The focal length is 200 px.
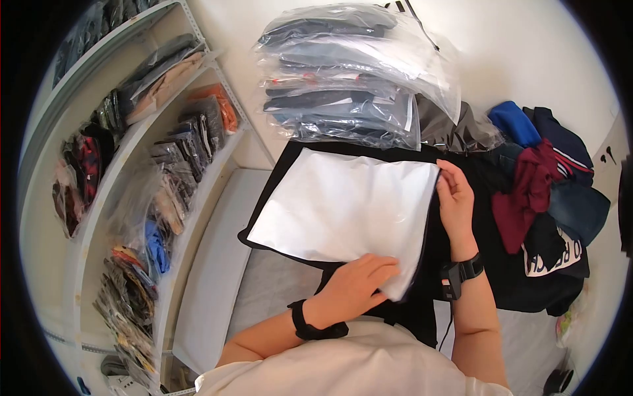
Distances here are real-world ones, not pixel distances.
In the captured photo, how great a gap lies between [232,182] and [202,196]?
0.643 metres

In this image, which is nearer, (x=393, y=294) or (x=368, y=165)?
(x=393, y=294)

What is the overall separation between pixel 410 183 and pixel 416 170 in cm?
2.9

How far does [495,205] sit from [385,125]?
0.349m

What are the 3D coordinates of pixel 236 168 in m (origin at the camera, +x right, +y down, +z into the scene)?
(-0.688, -0.282, 1.416)

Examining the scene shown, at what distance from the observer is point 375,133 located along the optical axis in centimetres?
49.5

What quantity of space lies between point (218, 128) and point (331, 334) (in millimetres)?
909

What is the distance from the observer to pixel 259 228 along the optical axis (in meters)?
0.435

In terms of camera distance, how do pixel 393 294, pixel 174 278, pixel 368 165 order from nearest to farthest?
pixel 393 294, pixel 368 165, pixel 174 278

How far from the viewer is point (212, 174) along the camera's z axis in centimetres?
79.7

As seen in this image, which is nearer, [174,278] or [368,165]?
[368,165]

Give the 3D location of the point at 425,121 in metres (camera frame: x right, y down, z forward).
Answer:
(0.289, -0.247, 0.508)

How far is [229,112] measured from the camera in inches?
32.12

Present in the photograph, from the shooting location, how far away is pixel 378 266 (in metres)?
0.287

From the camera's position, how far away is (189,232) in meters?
0.673

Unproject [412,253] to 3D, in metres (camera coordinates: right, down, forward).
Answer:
(0.140, 0.078, 0.307)

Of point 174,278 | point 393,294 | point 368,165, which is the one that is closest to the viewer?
point 393,294

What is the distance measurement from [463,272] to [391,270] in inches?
5.24

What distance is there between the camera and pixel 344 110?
0.418m

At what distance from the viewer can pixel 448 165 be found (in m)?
0.302

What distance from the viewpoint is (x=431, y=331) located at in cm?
48.7

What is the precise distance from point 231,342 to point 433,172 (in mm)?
487
